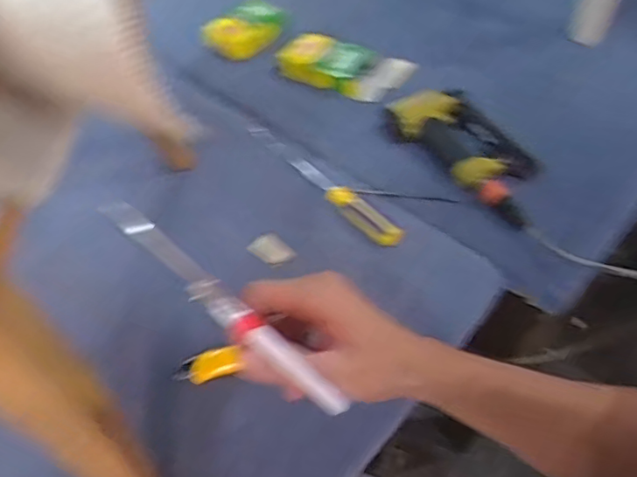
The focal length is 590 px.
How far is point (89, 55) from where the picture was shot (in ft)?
0.729

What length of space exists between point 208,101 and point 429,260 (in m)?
0.447

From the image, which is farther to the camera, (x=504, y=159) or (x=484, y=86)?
(x=484, y=86)

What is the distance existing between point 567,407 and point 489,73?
681 mm

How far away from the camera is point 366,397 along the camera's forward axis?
0.374 m

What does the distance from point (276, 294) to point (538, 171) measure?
1.751 feet

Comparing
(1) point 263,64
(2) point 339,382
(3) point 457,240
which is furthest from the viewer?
(1) point 263,64

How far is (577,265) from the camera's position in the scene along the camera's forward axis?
0.692 m

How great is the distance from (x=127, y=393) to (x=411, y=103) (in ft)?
1.724

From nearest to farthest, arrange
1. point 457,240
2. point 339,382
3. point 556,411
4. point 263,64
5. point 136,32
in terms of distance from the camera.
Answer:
point 136,32
point 339,382
point 556,411
point 457,240
point 263,64

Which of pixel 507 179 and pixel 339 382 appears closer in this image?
pixel 339 382

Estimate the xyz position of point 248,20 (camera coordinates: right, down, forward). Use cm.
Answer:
(-11.8, -37.0, 99.4)

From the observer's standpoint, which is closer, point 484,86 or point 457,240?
point 457,240

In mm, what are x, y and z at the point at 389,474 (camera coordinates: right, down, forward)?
(151, 500, 1238)

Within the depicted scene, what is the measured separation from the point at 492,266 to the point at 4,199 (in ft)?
1.898

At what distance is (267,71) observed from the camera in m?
0.952

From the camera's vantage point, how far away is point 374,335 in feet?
1.260

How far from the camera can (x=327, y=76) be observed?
0.903 meters

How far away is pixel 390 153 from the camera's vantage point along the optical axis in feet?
2.663

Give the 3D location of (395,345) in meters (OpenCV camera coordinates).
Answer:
(0.051, 0.072, 0.392)

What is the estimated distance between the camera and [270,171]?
2.746 feet

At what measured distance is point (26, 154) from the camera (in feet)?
0.993

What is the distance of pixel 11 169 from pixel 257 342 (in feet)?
0.528
